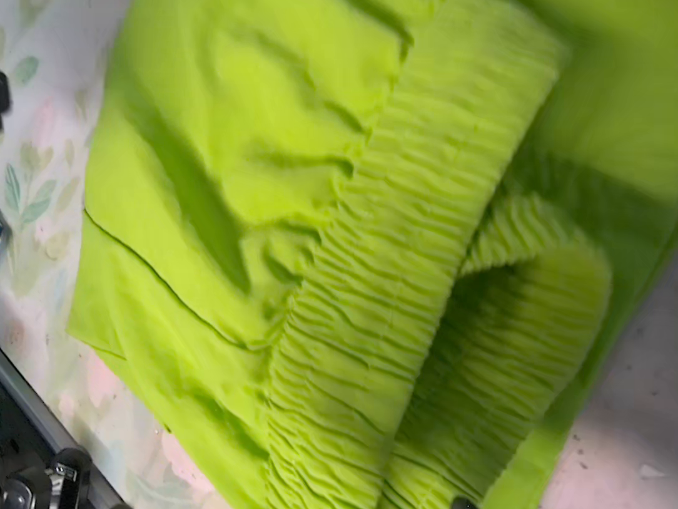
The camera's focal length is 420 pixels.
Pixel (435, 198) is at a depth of 13.7 centimetres.
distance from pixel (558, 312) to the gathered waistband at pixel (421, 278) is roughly 5.3 centimetres
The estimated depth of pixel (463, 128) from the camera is 13.9 centimetres.
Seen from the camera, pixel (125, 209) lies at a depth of 20.2 centimetres.
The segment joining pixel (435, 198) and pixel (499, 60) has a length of 4.5 centimetres.
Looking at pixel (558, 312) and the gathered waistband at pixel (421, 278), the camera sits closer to the gathered waistband at pixel (421, 278).
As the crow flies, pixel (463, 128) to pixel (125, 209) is 16.0 centimetres.
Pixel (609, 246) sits 17.0 centimetres from the camera.
